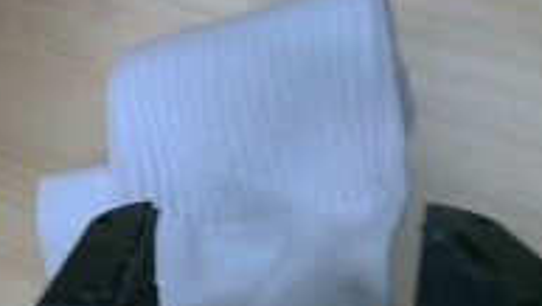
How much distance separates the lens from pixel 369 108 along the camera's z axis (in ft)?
0.471

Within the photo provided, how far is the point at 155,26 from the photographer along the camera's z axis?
191mm

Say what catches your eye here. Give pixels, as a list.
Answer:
- sock [273, 256]

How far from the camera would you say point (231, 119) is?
150 millimetres

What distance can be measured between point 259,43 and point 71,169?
7.0 centimetres

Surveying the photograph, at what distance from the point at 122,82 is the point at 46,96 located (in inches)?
1.74

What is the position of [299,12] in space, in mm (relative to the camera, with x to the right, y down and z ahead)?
(6, -33, 150)

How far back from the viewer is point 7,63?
191 millimetres

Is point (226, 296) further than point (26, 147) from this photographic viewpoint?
No

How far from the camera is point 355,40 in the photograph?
0.480ft

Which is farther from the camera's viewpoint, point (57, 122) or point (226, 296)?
point (57, 122)

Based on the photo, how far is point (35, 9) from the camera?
0.195 m

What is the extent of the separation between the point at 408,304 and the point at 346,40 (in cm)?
7.3

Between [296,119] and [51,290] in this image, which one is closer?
[51,290]

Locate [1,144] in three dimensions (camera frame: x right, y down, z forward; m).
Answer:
(-0.083, -0.003, 0.184)

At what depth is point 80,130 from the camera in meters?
0.184

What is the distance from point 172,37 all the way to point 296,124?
0.040m

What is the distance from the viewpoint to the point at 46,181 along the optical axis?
0.175m
